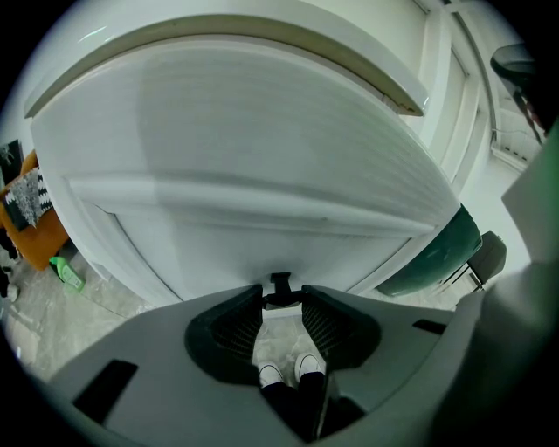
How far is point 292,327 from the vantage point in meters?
0.443

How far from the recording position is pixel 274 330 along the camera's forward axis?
427mm

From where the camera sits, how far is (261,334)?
40.9 cm

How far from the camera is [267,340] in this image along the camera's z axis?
1.306 ft
